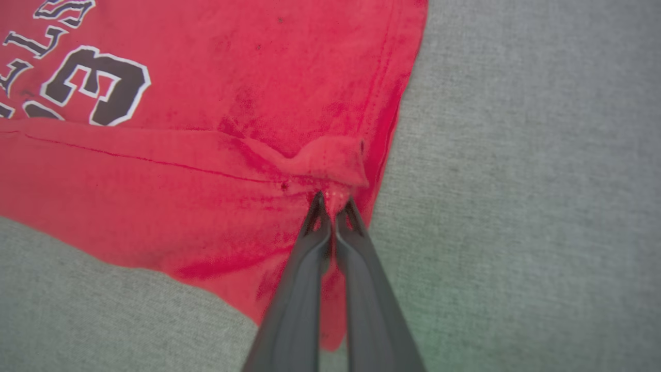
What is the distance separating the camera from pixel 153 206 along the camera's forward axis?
0.122 meters

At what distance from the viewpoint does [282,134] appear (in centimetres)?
12.4

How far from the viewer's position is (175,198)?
12.1cm

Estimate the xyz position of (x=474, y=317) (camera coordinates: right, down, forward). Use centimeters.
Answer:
(5.8, 5.3, 10.0)

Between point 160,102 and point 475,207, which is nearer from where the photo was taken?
point 475,207

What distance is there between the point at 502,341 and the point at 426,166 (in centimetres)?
7.6

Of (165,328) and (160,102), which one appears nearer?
(165,328)

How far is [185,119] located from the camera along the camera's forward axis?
0.133m

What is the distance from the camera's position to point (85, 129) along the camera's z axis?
13.6cm

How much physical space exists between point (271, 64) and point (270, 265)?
10.0 centimetres

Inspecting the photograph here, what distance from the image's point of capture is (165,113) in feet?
0.444

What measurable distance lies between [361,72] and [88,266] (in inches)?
6.69

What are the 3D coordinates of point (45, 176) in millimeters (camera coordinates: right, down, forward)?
(-157, -4, 133)

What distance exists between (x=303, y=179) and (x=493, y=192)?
8.3 centimetres

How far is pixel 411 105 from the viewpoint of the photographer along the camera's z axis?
122mm

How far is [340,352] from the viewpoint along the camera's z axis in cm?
10.3

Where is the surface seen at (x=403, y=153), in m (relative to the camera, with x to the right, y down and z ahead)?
(0.034, -0.014, 0.116)

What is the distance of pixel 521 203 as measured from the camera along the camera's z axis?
0.350ft

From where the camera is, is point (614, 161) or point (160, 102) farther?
point (160, 102)

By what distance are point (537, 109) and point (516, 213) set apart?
5.1cm

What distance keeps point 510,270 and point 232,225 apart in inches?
4.68
